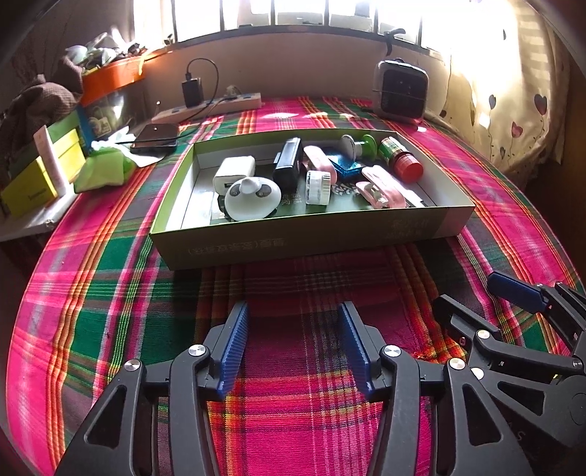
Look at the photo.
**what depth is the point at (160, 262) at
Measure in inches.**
5.9

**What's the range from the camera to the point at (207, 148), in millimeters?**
224

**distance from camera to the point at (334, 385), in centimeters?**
9.6

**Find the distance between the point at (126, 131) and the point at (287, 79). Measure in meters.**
0.432

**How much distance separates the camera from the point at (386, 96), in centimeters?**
36.7

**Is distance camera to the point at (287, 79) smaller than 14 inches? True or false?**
false

